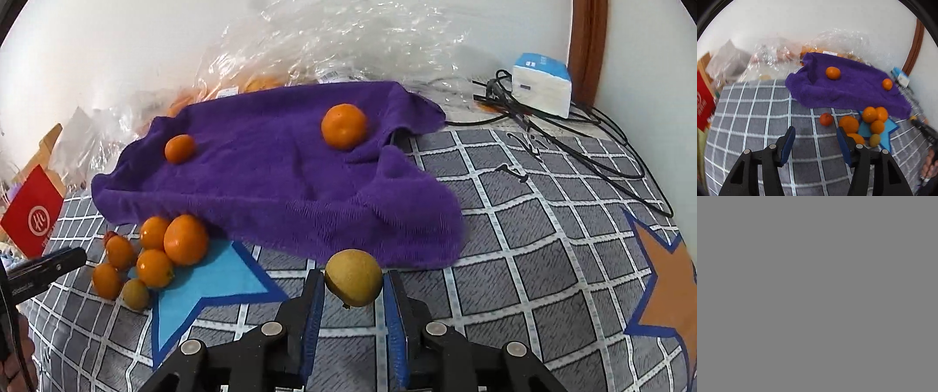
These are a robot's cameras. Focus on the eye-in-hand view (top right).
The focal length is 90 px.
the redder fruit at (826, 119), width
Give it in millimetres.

24 millimetres

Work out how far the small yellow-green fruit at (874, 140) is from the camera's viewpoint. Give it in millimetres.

132 millimetres

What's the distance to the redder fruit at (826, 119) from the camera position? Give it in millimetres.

153 millimetres

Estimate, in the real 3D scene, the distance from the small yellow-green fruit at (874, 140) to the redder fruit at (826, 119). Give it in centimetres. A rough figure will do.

10 centimetres

